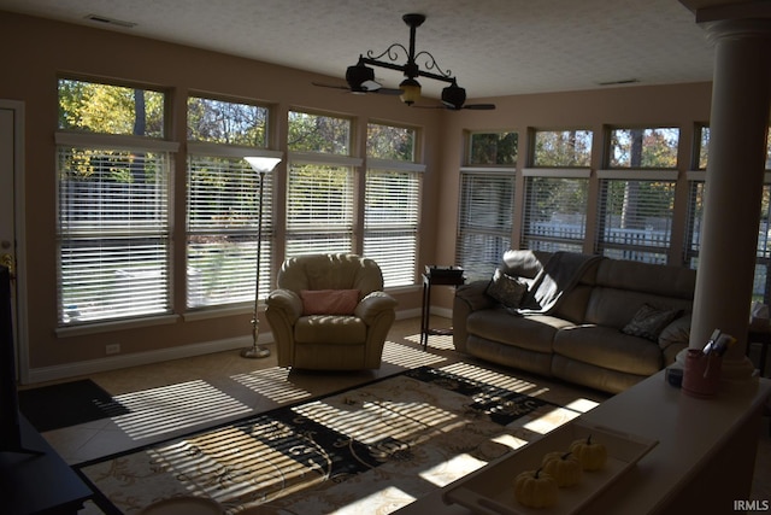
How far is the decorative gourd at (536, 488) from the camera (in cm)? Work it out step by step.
Edge pixels: (514, 490), (558, 490)
True size ≈ 10.8 cm
Apparent size = 558 - 514 = 44 px
Focal length ≈ 630 px
Depth = focal length × true size / apparent size = 630 × 10.8 / 44 = 154.6 cm
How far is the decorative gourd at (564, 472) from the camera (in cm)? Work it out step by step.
Edge pixels: (542, 469), (581, 469)
True size ≈ 10.3 cm
Apparent size = 581 - 542 = 39 px
Depth = focal length × true size / apparent size = 630 × 10.3 / 39 = 166.4 cm
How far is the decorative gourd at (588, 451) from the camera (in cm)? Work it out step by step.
Edge pixels: (581, 439), (601, 470)
True size ≈ 10.1 cm
Apparent size = √((601 - 581)² + (470 - 439)²) = 37 px
Depth = focal length × true size / apparent size = 630 × 10.1 / 37 = 172.0 cm
